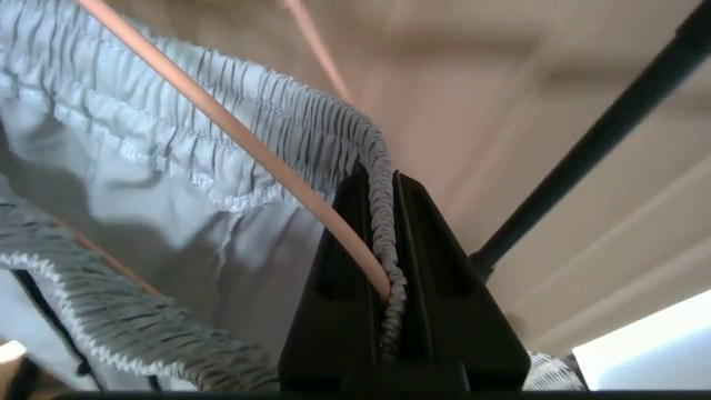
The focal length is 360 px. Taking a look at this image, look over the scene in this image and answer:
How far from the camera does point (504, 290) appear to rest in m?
0.826

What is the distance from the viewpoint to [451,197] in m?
0.537

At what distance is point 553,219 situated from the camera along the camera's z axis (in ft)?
2.000

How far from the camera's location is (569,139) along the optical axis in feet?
1.534

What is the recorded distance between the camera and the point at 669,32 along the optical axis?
0.372 m
